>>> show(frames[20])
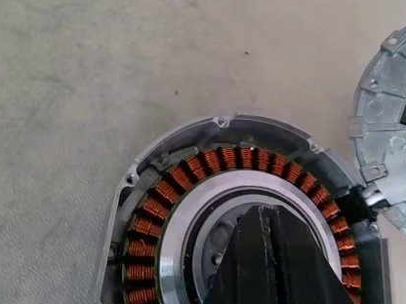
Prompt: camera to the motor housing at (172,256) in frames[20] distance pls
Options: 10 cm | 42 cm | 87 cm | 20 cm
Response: 10 cm

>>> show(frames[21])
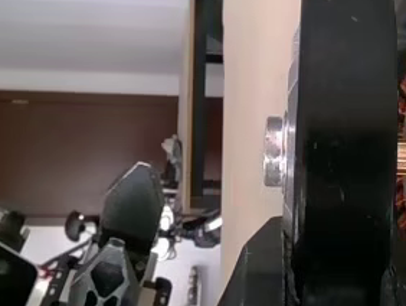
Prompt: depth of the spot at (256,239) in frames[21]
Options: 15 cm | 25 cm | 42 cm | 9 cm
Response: 9 cm

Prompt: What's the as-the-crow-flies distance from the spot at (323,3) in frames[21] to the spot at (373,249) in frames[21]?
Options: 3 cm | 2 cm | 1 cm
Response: 3 cm

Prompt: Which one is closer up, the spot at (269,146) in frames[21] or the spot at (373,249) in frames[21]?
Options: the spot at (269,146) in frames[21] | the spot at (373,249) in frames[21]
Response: the spot at (373,249) in frames[21]

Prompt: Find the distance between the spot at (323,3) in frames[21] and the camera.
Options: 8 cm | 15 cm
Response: 8 cm

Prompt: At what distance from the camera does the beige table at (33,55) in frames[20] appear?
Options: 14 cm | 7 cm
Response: 14 cm

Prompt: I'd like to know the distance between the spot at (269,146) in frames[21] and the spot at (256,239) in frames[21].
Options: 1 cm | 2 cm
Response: 2 cm

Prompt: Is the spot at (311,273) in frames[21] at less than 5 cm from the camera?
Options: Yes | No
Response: No

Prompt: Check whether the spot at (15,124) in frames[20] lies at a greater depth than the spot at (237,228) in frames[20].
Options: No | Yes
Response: Yes

